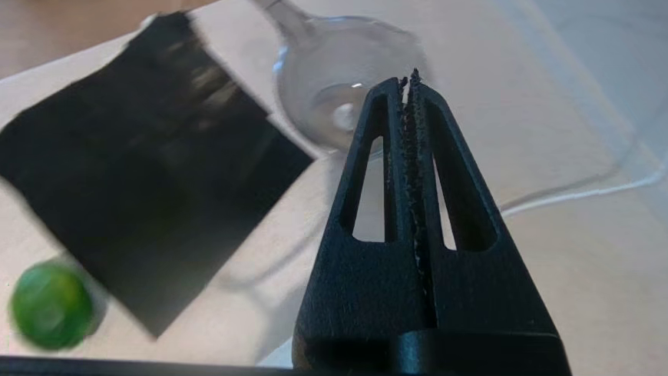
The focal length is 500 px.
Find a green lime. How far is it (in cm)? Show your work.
Pixel: (52, 305)
Edges: (31, 266), (69, 346)
Apparent size = sqrt((69 - 31)^2 + (346 - 266)^2) = 89 px
True size ≈ 7.8 cm
Depth = focal length * true size / apparent size = 500 * 7.8 / 89 = 43.8 cm
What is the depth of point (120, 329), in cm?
47.9
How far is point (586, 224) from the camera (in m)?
0.604
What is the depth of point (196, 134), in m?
0.546
